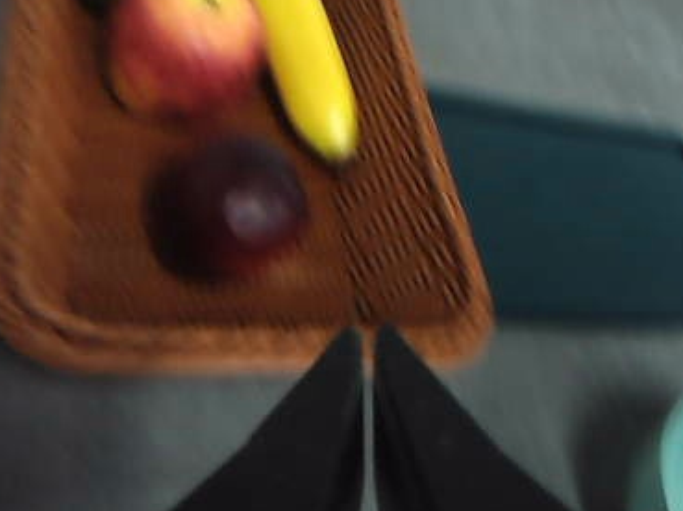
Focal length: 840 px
Suppose the planner mirrors the frame horizontally. Which side, left or right, holds the red apple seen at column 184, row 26?

right

From the viewpoint of someone looking out from the camera, is the red apple on their right or left?

left

If this photo were printed on thin paper and viewed from the printed side, on which side would the wicker basket seen at column 82, row 295 be: right or left?

left

